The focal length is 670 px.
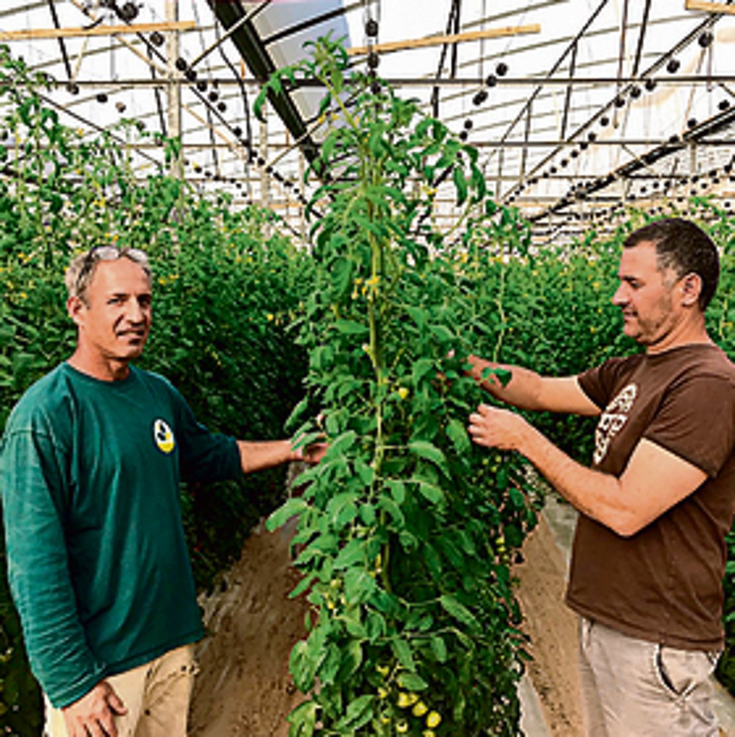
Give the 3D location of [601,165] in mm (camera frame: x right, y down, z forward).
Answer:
(5910, -5122, 16969)

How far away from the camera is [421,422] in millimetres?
1634

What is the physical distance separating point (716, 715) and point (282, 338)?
3.47 metres

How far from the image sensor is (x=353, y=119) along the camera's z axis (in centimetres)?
156

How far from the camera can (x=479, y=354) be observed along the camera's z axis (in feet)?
8.11

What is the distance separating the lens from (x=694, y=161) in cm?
1136

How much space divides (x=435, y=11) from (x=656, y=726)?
9.93m

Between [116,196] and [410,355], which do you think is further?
[116,196]

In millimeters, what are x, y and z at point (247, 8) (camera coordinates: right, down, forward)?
(-1148, -3433, 6418)

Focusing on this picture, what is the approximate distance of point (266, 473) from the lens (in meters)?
4.82

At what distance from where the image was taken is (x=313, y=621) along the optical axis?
337 cm

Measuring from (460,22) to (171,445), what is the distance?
986 centimetres

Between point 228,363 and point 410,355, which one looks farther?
point 228,363

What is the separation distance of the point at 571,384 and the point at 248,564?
2790 millimetres

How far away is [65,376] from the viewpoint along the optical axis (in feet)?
5.22

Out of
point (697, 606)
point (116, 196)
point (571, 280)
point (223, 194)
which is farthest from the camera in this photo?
point (571, 280)

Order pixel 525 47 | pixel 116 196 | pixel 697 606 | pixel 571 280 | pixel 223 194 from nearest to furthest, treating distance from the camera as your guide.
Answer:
pixel 697 606 < pixel 116 196 < pixel 223 194 < pixel 571 280 < pixel 525 47

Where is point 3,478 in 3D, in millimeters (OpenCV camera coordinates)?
(-801, 242, 1482)

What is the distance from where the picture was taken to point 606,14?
10523mm

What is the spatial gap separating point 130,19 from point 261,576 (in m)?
4.21

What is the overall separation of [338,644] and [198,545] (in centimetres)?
212

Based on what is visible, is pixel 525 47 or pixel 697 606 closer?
pixel 697 606

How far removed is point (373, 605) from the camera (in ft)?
5.47
